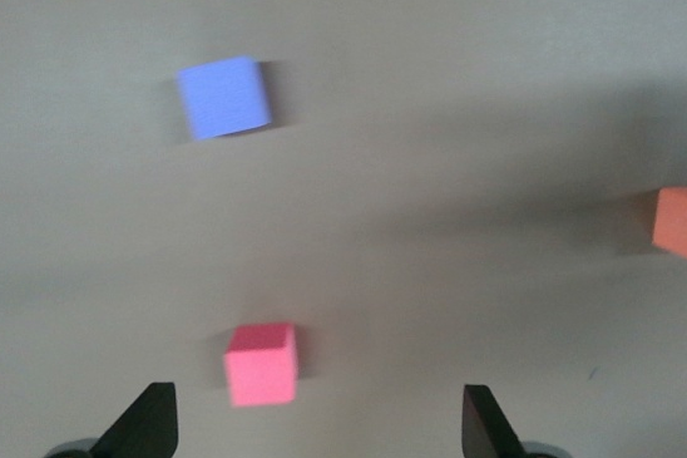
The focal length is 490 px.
If the next step is grabbing the purple-blue cube near [225, 98], which way, left or right in the camera image, should the gripper head?
(1) left
(2) right
Answer: (1) left
If the image is revealed gradually from the bottom up, which of the purple-blue cube near [225, 98] or the block near [261, 362] appears last?
(1) the purple-blue cube
(2) the block
Answer: (1) the purple-blue cube
In a top-to-bottom list of what's in the photo, would the block near [261, 362] be placed ahead of the purple-blue cube near [225, 98]?
(1) no
(2) yes
Answer: (1) no
